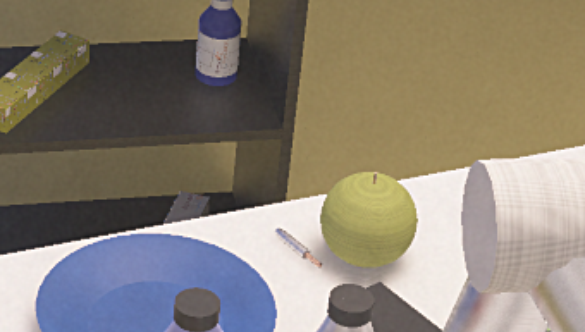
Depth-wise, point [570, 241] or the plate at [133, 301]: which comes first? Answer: point [570, 241]
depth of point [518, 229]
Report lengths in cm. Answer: 95.3
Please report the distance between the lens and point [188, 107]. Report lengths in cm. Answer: 253.5
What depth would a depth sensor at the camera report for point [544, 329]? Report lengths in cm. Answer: 105.1
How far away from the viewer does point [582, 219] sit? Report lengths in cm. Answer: 95.9
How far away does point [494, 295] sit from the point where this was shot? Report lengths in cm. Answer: 102.0
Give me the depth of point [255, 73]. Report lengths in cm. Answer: 262.4
